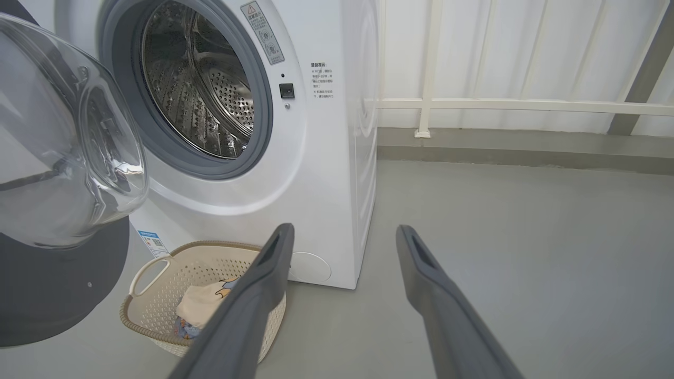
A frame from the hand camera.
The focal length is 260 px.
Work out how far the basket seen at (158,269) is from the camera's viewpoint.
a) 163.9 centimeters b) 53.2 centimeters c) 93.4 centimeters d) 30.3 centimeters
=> b) 53.2 centimeters
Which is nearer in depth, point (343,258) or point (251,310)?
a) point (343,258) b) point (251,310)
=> b) point (251,310)
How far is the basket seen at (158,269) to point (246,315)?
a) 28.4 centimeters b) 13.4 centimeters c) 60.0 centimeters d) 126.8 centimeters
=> c) 60.0 centimeters
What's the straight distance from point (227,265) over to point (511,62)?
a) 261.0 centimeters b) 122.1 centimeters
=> b) 122.1 centimeters
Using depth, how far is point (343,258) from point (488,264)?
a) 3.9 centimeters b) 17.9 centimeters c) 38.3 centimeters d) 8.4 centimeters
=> c) 38.3 centimeters
